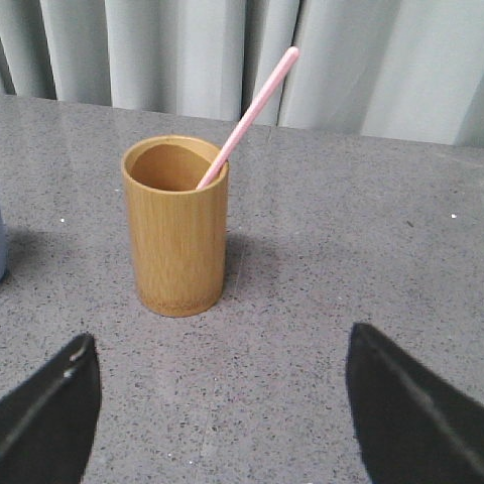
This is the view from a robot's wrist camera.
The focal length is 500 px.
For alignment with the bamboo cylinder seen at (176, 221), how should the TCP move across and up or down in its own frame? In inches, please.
1.4 in to the left, then 1.8 in down.
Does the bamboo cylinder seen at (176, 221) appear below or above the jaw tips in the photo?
Above.
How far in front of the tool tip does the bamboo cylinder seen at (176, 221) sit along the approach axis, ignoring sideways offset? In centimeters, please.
22.8 cm.
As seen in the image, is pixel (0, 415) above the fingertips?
No.
